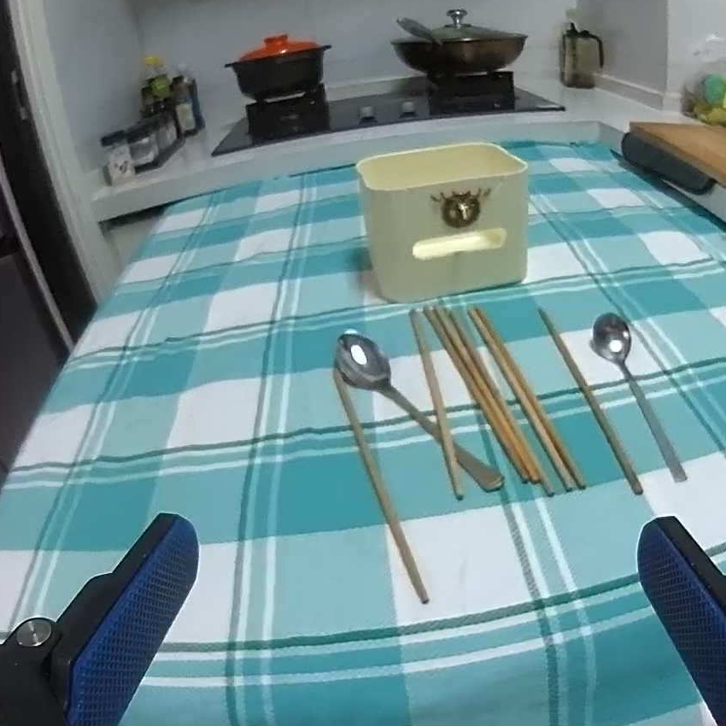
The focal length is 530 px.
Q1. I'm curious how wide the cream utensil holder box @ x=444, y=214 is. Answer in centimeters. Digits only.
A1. 16.3

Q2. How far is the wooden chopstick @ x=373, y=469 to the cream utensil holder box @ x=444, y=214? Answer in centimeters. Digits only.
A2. 25.4

